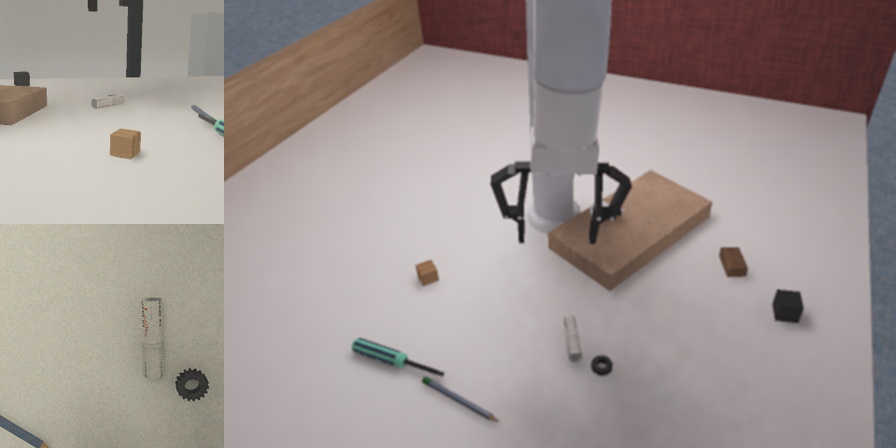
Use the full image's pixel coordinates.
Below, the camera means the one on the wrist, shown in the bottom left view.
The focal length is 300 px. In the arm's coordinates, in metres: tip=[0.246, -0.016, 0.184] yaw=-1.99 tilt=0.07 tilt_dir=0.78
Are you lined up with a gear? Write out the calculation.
Gear: pixel (195, 391)
Going straight down, the gripper lands at: (131, 315)
Gap right in the picture ~ 0.056 m
Gap up in the picture ~ -0.067 m
Picture right, in the arm's axes = (cos(yaw), sin(yaw)) = (cos(-1.99), sin(-1.99)) = (-0.407, -0.913)
Picture up, in the arm's axes = (-sin(yaw), cos(yaw)) = (0.913, -0.407)
Move = gap right * picture right + gap up * picture up = 0.056 * (-0.407, -0.913) + (-0.067) * (0.913, -0.407) = (-0.084, -0.024) m
Target = tip + move = (0.246, -0.016) + (-0.084, -0.024) = (0.162, -0.040) m
Distance to move = sqrt((-0.084)**2 + (-0.024)**2) = 0.087 m
Lined up (within 0.02 m)? 0.087 >= 0.02, so no
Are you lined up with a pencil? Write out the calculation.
Pencil: pixel (0, 420)
Going straight down, the gripper lands at: (131, 315)
Gap right in the picture ~ -0.123 m
Gap up in the picture ~ -0.100 m
Picture right, in the arm's axes = (cos(yaw), sin(yaw)) = (cos(-1.99), sin(-1.99)) = (-0.407, -0.913)
Picture up, in the arm's axes = (-sin(yaw), cos(yaw)) = (0.913, -0.407)
Move = gap right * picture right + gap up * picture up = -0.123 * (-0.407, -0.913) + (-0.100) * (0.913, -0.407) = (-0.041, 0.153) m
Target = tip + move = (0.246, -0.016) + (-0.041, 0.153) = (0.205, 0.137) m
Distance to move = sqrt((-0.041)**2 + 0.153**2) = 0.158 m
Lined up (within 0.02 m)? 0.158 >= 0.02, so no
